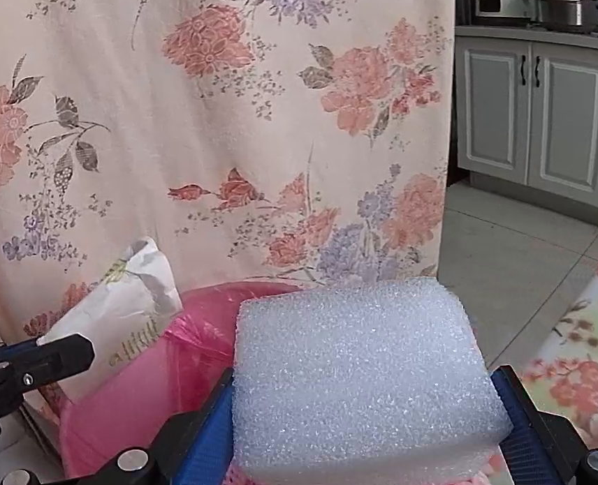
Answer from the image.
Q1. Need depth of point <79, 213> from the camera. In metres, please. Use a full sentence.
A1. Point <79, 213> has a depth from the camera of 0.364 m.

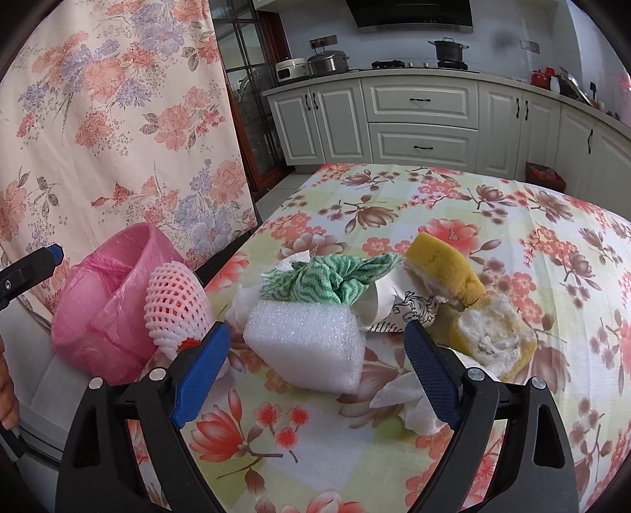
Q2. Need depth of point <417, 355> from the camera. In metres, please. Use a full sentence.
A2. Point <417, 355> has a depth from the camera of 0.095 m.

